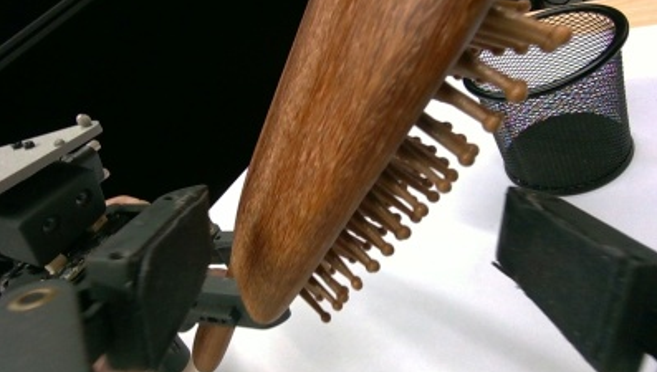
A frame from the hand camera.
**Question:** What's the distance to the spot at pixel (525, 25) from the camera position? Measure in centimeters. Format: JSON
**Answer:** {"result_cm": 6.6}

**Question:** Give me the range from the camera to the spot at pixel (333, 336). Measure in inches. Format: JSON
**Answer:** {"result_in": 11.3}

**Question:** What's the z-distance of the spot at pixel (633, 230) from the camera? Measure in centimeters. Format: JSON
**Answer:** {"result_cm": 22.0}

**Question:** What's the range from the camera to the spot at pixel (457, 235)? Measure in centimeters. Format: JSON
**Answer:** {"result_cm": 28.5}

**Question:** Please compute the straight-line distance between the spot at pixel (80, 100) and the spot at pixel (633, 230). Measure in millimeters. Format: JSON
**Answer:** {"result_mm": 1271}

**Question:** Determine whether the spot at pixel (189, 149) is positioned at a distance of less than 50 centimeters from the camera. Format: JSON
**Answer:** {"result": false}

